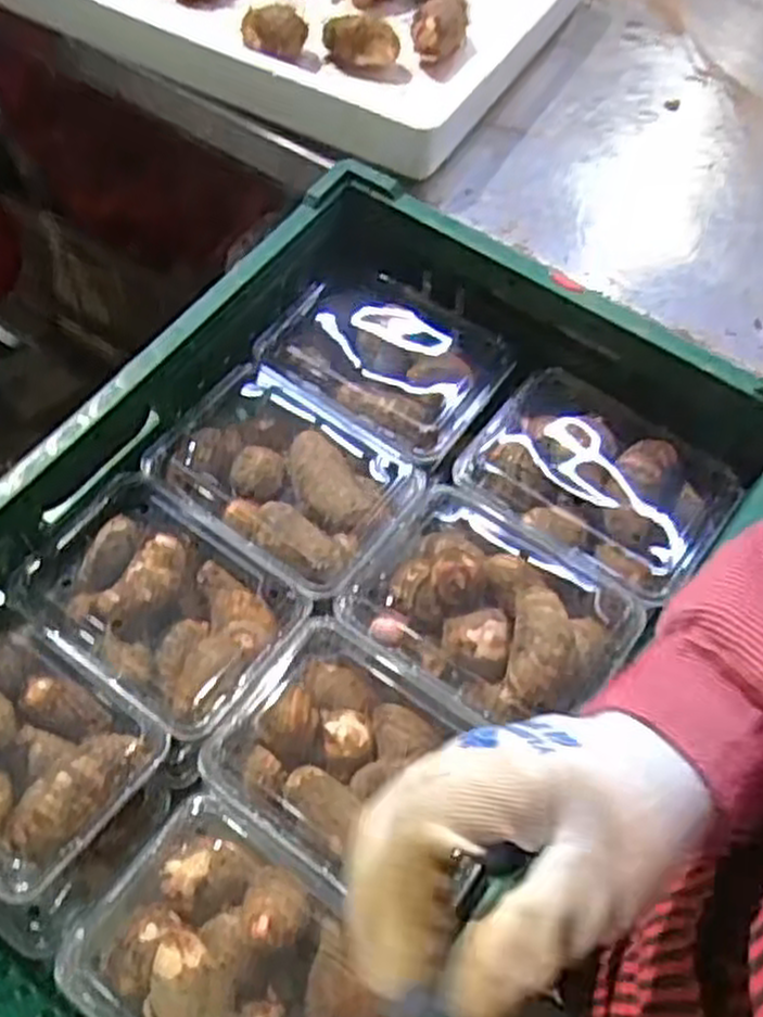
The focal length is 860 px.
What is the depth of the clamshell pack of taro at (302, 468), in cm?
64.4
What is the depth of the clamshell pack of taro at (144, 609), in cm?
59.3
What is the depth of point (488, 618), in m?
0.55
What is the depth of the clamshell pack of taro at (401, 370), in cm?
67.9
